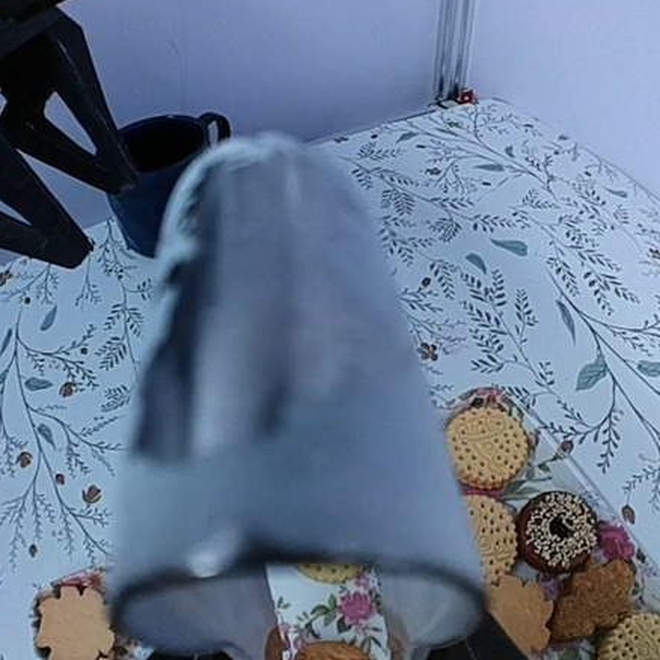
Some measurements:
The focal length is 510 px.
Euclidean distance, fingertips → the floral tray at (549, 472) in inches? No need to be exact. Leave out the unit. 8
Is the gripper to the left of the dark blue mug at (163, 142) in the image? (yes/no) No
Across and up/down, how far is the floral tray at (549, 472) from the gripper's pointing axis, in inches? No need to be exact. right: 5, down: 4
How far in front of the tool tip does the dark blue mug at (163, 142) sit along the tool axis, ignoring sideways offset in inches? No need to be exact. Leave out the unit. 14
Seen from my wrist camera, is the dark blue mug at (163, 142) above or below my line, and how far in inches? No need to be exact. up: 2
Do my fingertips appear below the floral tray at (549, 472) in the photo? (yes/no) Yes
